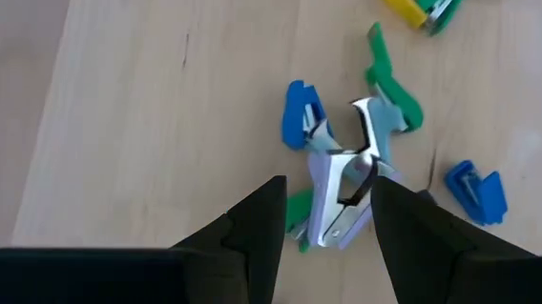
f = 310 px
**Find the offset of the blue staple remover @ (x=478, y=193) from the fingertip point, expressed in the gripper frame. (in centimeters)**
right 9.5, down 3.8, forward 6.1

